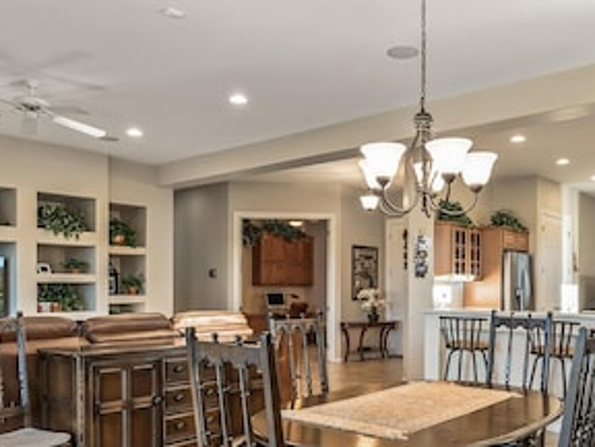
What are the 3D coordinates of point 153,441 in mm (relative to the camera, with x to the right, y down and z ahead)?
(-822, 1273, 3544)

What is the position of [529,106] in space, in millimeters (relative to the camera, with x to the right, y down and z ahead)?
(1792, -886, 4628)

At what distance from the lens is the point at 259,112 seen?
19.4ft

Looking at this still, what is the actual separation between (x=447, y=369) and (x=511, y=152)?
3.15m

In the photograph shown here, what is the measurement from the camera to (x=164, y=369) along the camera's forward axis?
3586 mm

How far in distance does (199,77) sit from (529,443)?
3699 mm

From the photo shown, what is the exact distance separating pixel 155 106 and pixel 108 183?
2552mm

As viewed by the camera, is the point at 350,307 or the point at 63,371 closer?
the point at 63,371

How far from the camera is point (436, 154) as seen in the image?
295 centimetres

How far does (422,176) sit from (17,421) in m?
2.64

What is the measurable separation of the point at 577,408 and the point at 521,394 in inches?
31.5

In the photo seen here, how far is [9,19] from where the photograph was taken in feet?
13.5

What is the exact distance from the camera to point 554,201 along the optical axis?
29.1ft

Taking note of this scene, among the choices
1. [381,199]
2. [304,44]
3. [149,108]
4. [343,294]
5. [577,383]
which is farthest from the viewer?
[343,294]

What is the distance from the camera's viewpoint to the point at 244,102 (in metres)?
5.60

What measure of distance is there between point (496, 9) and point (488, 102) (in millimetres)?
1397

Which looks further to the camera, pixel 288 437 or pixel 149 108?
pixel 149 108

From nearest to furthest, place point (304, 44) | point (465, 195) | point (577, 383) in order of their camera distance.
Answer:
point (577, 383), point (304, 44), point (465, 195)

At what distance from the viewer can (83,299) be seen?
7853mm

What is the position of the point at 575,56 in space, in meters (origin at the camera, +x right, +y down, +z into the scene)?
(1.94, -1.15, 4.20)

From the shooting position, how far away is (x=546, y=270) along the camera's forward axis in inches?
337

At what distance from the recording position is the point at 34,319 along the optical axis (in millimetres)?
3780

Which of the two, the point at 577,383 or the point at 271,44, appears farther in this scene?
the point at 271,44
